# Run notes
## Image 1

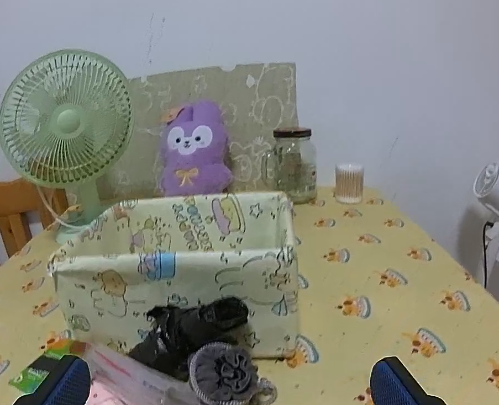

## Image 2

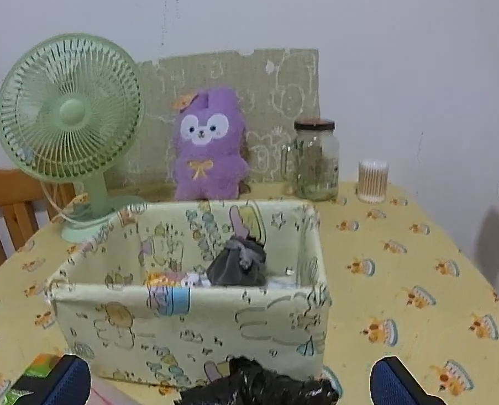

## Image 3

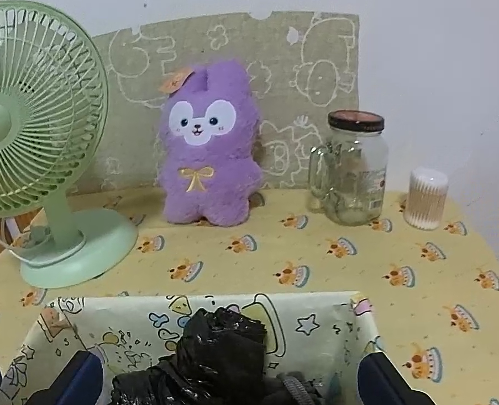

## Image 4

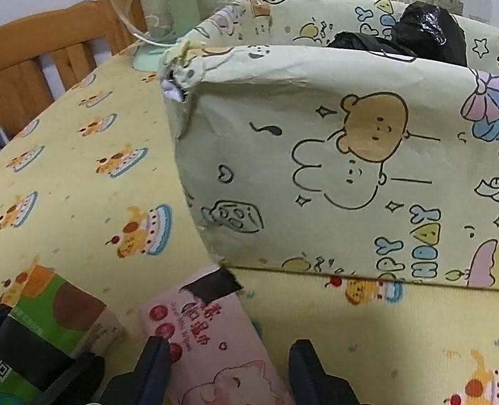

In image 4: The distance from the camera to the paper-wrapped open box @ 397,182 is 10 cm.
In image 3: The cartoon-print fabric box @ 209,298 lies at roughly 18 cm from the camera.
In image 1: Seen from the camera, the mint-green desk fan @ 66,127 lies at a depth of 43 cm.
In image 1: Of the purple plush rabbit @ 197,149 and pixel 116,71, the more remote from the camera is the purple plush rabbit @ 197,149.
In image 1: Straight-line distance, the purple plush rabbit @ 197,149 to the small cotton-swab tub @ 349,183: 29 cm.
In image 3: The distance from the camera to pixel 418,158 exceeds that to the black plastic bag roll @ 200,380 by 35 cm.
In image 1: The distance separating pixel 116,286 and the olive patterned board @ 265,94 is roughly 56 cm.
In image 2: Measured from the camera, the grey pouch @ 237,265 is 30 cm away.
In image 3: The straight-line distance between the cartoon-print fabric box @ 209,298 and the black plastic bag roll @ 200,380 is 5 cm.
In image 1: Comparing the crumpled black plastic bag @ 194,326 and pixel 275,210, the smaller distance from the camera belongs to the crumpled black plastic bag @ 194,326.
